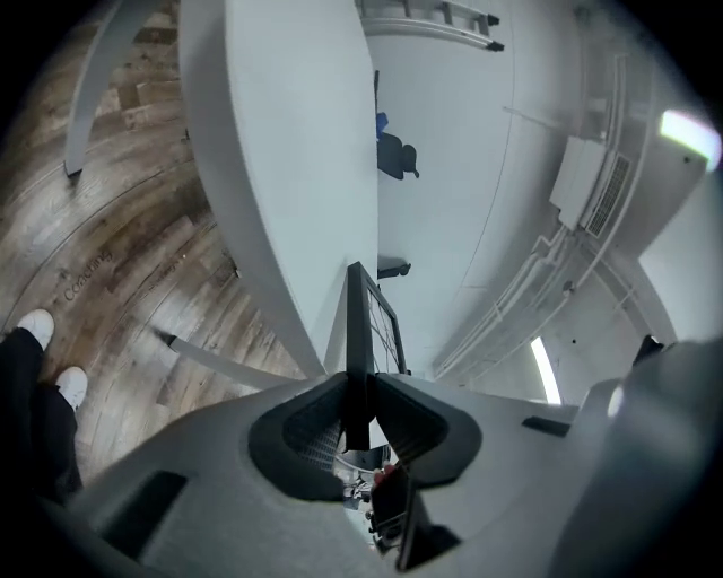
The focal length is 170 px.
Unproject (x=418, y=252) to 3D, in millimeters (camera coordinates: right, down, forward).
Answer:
(901, -574, 2570)

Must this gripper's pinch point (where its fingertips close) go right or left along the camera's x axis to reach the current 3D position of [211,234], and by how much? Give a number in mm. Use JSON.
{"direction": "left", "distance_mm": 956}

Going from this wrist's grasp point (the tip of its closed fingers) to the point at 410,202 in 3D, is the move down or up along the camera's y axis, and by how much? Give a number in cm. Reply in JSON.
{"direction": "up", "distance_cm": 118.2}

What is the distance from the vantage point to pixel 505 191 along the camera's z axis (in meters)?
1.66

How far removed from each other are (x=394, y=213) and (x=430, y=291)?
5.511 ft

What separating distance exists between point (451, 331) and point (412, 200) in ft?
11.04

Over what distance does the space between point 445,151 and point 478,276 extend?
211.1cm

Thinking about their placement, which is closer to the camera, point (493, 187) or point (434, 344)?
point (493, 187)

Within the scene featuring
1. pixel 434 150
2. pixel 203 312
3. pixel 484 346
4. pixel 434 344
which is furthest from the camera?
pixel 434 344

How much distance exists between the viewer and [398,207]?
2.12 meters

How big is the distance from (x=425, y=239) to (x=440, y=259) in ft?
1.48

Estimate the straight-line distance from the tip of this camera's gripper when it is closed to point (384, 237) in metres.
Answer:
2.53

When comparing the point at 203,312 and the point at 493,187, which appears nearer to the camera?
the point at 203,312

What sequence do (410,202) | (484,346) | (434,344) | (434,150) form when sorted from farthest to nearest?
(434,344)
(484,346)
(410,202)
(434,150)

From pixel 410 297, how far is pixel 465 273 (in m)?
1.13

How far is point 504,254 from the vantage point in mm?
2302

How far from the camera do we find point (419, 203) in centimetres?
203.9

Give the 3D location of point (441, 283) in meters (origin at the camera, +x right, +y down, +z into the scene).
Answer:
(1.464, -0.089, 2.953)

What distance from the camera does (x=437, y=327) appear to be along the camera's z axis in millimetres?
3929

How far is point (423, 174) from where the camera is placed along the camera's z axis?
1768mm

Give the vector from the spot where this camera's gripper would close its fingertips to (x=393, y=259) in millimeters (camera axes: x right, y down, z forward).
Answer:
(525, -540, 2622)

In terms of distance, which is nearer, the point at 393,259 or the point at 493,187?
the point at 493,187

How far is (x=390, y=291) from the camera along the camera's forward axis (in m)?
3.28

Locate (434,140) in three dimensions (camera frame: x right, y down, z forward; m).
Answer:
(0.818, -1.660, 1.463)

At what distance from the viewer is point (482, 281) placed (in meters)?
2.76

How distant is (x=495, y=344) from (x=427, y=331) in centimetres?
161.3

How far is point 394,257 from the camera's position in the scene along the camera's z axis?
270.9cm
